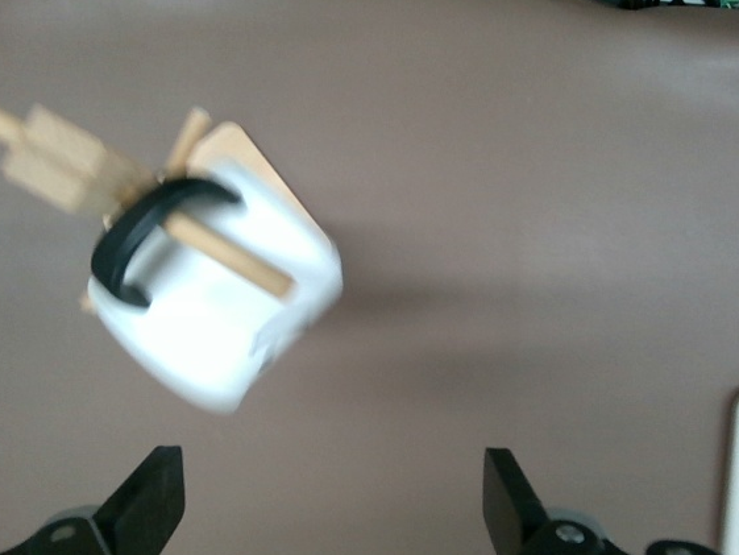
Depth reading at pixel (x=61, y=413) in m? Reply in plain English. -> Estimated at 0.485 meters.
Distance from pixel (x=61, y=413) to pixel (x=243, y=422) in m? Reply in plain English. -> Around 0.173 meters.
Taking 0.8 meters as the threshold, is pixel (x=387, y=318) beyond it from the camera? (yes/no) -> no
